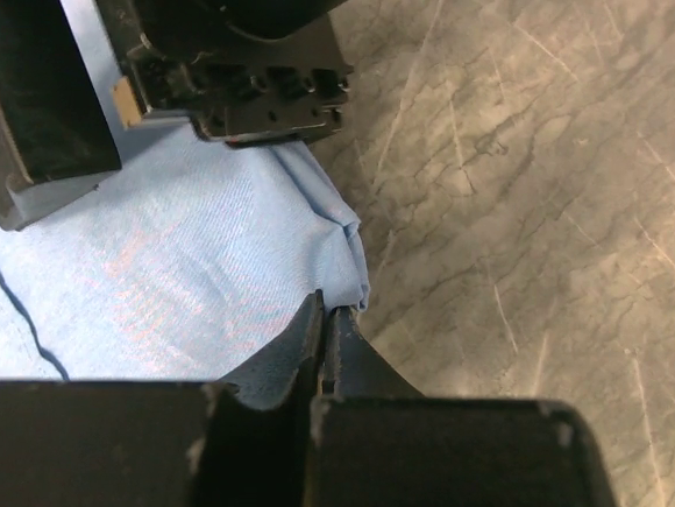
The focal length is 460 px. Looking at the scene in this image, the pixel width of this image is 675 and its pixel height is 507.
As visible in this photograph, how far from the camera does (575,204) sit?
0.189 metres

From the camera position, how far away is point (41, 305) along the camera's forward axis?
8.00 inches

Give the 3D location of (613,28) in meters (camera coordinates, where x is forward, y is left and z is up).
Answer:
(0.180, -0.112, 0.091)

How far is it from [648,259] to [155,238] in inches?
8.27

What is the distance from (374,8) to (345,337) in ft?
0.478

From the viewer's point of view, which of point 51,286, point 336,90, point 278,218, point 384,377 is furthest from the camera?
point 51,286

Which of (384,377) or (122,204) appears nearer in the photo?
(384,377)

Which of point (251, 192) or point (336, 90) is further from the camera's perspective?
point (251, 192)

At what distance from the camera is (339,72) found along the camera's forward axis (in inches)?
5.68

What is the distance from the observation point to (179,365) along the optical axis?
20.2 cm

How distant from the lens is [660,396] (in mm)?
194

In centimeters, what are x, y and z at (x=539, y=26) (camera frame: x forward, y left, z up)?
(18.2, -8.2, 9.3)

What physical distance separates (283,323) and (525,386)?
0.361 ft

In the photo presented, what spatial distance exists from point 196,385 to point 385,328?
17.0 cm

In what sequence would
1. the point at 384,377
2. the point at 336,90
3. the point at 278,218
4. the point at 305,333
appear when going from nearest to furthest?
the point at 384,377
the point at 305,333
the point at 336,90
the point at 278,218

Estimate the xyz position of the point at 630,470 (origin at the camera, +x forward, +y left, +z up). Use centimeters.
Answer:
(19.9, -13.1, -9.7)

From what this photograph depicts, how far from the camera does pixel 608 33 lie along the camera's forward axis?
0.180m

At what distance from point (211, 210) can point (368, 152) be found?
0.070 meters

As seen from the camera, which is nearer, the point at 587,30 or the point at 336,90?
the point at 336,90

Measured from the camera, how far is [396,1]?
18.6 centimetres

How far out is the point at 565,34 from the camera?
0.596 feet

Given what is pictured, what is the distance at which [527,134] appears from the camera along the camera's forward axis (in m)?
0.187

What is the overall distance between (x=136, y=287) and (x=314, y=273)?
0.276ft
